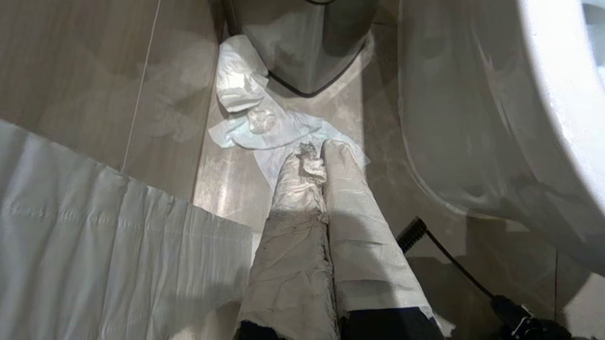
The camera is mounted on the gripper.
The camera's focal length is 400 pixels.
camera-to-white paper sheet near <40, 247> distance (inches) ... 5.2
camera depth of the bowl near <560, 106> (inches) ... 10.7
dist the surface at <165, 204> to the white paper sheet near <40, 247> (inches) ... 4.9
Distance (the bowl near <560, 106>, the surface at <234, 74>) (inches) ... 20.6
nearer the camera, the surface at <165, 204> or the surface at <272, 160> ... surface at <165, 204>
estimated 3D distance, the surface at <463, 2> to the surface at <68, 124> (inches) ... 15.8
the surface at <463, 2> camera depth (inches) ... 17.1
